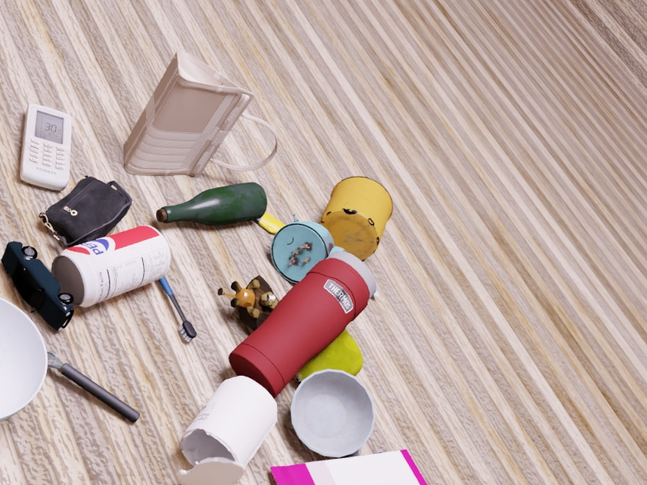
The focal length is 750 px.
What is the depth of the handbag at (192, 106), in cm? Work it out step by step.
Edges: (125, 142), (278, 142)
Actual size: about 21.5 cm
Apparent size = 278 - 125 = 153 px
Distance = focal length * actual size / apparent size = 750 * 21.5 / 153 = 105.4 cm
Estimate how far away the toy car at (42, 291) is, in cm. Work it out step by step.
Edges: (6, 245), (68, 324)
Actual size: about 11.2 cm
Apparent size = sqrt((68 - 6)^2 + (324 - 245)^2) = 100 px
Distance = focal length * actual size / apparent size = 750 * 11.2 / 100 = 84.0 cm
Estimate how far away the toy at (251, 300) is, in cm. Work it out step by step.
Edges: (218, 288), (253, 330)
Actual size: about 7.0 cm
Apparent size = sqrt((253 - 218)^2 + (330 - 288)^2) = 55 px
Distance = focal length * actual size / apparent size = 750 * 7.0 / 55 = 95.5 cm
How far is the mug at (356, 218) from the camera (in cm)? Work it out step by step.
Edges: (375, 180), (344, 250)
Actual size: about 11.7 cm
Apparent size = sqrt((375 - 344)^2 + (250 - 180)^2) = 77 px
Distance = focal length * actual size / apparent size = 750 * 11.7 / 77 = 114.0 cm
